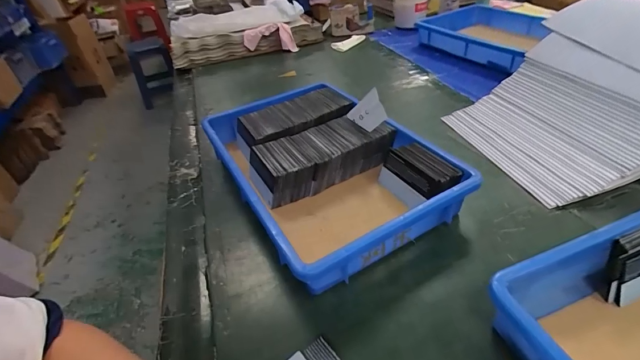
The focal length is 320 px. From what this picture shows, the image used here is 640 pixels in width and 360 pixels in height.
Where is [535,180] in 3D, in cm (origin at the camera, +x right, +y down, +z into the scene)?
(29.8, 0.0, 44.8)

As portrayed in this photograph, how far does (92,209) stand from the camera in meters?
1.595

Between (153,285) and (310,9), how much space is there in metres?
1.205

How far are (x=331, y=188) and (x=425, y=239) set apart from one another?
14.0 centimetres

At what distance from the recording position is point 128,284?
1.296 m

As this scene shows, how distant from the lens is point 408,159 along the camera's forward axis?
0.413 metres

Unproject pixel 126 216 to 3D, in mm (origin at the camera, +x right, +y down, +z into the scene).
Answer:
(-919, 172, 1540)

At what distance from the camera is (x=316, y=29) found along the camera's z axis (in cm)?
96.4

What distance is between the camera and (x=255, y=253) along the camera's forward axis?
15.39 inches

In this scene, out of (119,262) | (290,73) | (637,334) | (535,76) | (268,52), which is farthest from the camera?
(119,262)

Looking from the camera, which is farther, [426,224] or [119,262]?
[119,262]

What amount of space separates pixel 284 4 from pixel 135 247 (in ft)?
3.817

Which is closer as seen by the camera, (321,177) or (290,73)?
(321,177)

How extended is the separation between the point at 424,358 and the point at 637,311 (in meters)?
0.200

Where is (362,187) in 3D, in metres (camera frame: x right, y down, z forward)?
(0.058, 0.011, 0.446)

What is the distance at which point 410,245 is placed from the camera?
378mm

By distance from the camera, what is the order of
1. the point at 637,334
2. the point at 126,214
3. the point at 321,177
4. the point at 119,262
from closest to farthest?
the point at 637,334
the point at 321,177
the point at 119,262
the point at 126,214

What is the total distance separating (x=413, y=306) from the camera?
1.050ft

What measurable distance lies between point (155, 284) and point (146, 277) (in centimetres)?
5.1

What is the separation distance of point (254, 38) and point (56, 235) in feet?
4.175

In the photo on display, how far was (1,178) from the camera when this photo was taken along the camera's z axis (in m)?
1.470

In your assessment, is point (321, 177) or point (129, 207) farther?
point (129, 207)

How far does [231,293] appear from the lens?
35.5 cm
